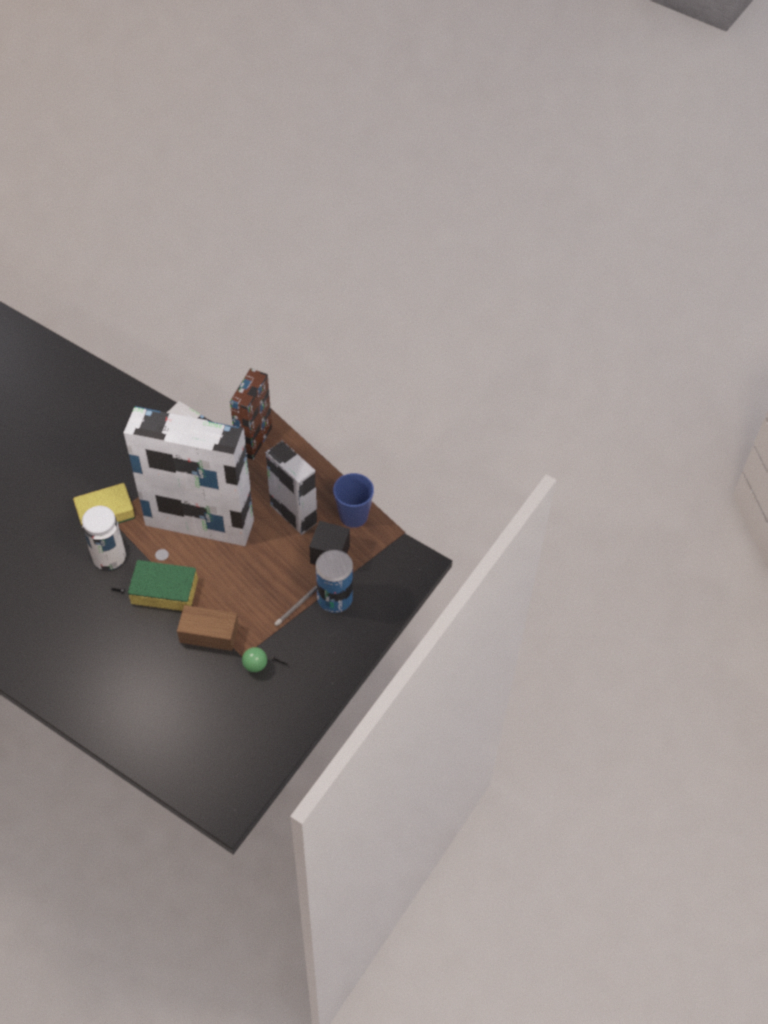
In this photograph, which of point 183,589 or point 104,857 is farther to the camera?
point 104,857

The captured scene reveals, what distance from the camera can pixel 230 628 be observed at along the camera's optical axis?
8.068 ft

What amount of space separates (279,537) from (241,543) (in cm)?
7.4

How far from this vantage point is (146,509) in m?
2.578

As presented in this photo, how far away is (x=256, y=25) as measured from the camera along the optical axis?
488.8 cm

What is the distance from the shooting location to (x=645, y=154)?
4.553 metres

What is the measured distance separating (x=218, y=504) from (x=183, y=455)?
0.146 metres

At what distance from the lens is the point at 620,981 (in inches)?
120.36

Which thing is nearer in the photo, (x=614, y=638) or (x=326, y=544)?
(x=326, y=544)

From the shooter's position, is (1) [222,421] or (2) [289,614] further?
(1) [222,421]

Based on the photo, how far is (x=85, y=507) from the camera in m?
2.607

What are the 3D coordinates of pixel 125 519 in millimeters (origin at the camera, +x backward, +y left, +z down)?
(-2626, 498, 14)

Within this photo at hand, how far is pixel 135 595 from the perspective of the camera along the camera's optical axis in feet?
8.209

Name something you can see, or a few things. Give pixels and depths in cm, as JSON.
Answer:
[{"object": "jar", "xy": [103, 538], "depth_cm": 247.9}]

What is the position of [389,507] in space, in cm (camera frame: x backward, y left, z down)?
(-375.1, -1.5, -1.2)

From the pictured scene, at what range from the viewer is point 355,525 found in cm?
262.7

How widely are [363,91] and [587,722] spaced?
243.2 cm

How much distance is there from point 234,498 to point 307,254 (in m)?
1.960
